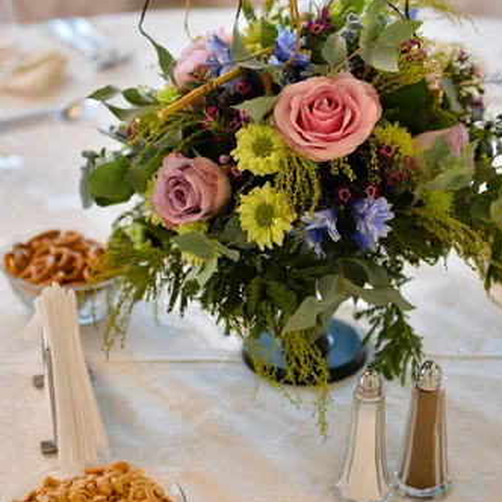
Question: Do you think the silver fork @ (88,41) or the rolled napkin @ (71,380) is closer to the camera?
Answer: It's the rolled napkin.

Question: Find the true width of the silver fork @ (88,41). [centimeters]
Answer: Around 2.9 centimeters, I'd say.

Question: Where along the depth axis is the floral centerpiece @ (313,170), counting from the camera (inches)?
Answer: About 47.6 inches from the camera.

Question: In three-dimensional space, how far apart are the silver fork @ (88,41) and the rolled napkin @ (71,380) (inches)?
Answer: Estimated: 31.7 inches.

